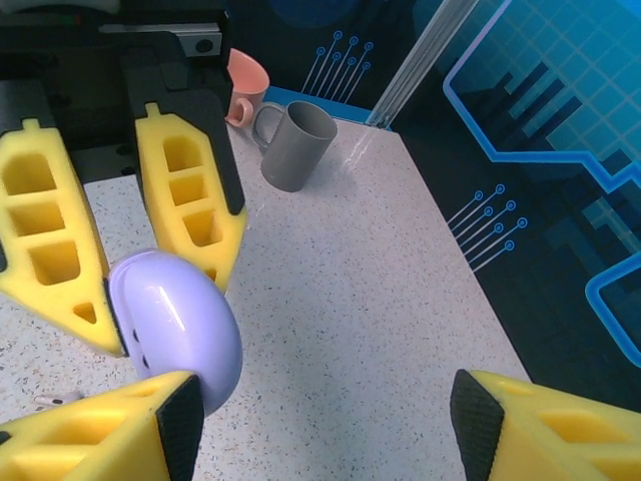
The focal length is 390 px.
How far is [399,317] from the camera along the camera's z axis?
0.57 m

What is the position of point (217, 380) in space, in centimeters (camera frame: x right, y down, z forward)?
(-2.6, 3.4, 9.8)

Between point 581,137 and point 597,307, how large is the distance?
246 millimetres

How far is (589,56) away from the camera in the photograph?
1.859ft

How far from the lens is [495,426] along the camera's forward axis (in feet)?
0.23

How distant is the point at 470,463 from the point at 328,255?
495 millimetres

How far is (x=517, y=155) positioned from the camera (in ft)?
2.15

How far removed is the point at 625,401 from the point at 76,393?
2.118ft

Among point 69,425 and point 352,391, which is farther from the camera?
point 352,391

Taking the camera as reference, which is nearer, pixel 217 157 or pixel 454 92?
pixel 217 157

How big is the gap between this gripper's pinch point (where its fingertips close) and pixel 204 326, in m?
0.03

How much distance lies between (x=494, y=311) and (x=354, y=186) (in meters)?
0.33

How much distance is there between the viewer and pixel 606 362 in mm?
532

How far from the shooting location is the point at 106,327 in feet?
0.34

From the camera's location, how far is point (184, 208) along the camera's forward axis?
0.381 feet

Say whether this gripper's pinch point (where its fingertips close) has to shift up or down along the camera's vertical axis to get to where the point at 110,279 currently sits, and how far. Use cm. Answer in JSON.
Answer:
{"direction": "up", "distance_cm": 2.5}

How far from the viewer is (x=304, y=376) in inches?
17.63

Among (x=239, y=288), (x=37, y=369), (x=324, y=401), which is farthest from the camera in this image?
(x=239, y=288)

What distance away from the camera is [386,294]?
58.3cm

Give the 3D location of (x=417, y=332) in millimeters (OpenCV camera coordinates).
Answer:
(138, 127, 566)

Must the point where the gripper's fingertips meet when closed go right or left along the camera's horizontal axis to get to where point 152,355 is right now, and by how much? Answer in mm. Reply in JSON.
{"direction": "left", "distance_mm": 43}

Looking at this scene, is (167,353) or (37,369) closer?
(167,353)

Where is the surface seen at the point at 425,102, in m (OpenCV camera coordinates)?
(0.222, -0.305, 0.841)

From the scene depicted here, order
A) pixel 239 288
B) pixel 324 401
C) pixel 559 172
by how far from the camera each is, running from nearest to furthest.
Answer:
pixel 324 401 → pixel 239 288 → pixel 559 172

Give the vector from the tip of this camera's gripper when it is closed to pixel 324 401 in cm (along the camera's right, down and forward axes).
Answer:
(0.1, 14.2, 34.7)

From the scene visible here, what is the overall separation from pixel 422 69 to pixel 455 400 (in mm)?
868

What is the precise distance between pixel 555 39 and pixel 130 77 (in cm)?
70.6
